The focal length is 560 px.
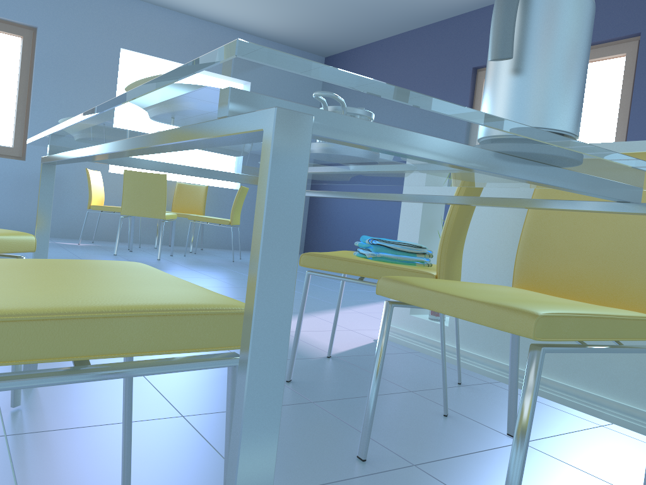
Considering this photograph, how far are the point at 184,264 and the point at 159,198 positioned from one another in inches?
23.9

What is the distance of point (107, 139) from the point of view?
3.29 ft

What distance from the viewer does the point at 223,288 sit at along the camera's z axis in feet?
11.0

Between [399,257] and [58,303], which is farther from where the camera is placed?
[399,257]

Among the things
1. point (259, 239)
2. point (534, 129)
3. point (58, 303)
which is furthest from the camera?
point (534, 129)

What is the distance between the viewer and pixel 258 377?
395 millimetres

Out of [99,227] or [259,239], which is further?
[99,227]

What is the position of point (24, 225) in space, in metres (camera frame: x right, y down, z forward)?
(-2.86, -0.16, 5.36)

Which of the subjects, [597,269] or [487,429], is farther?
[487,429]

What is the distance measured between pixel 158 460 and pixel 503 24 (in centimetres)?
93

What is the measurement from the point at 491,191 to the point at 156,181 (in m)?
3.21

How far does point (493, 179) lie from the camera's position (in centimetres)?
93

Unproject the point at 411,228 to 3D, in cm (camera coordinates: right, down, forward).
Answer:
(37, -6, 233)

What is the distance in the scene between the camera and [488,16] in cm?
490

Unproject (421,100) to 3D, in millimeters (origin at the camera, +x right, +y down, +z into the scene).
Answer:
(79, -114, 452)

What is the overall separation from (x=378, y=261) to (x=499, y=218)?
604 millimetres

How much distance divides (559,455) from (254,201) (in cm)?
566

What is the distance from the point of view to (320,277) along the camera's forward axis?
15.1 ft

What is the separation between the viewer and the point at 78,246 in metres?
4.93

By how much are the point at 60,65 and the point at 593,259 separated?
5.53m

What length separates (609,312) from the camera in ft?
3.10

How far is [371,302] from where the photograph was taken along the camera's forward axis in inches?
137

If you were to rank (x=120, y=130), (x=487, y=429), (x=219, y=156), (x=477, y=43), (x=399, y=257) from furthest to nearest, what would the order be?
(x=477, y=43) → (x=399, y=257) → (x=487, y=429) → (x=219, y=156) → (x=120, y=130)
